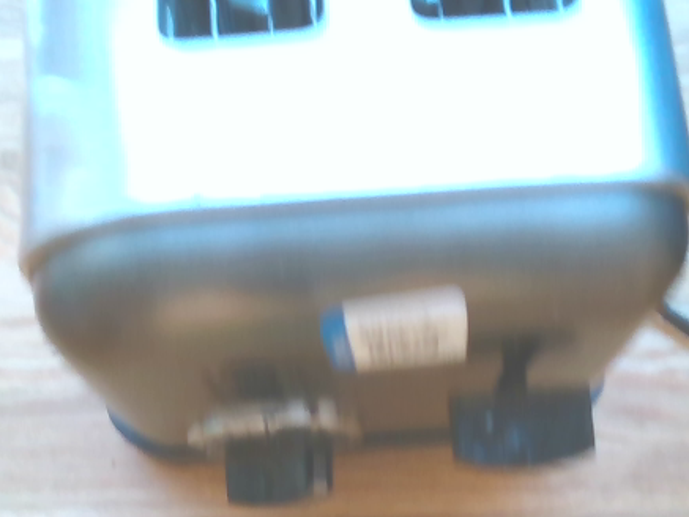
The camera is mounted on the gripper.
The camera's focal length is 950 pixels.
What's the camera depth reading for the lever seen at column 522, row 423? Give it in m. 0.229 meters
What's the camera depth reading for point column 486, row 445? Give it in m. 0.230 meters
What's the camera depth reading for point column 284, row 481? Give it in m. 0.286 meters
